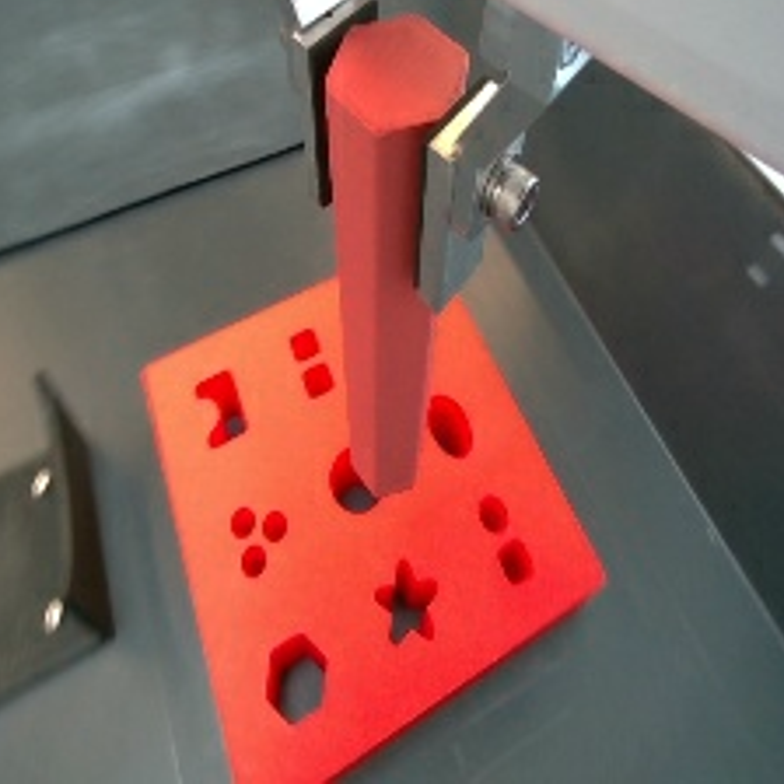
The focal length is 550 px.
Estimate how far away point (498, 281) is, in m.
0.485
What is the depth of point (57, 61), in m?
0.472
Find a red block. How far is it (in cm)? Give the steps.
Position in the image: (302, 579)
Opposite edges: (194, 593), (526, 427)
Apparent size = sqrt((526 - 194)**2 + (593 - 427)**2) = 371 px
True size ~ 22.4 cm
Distance = focal length * true size / apparent size = 550 * 22.4 / 371 = 33.2 cm
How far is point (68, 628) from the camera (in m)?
0.349
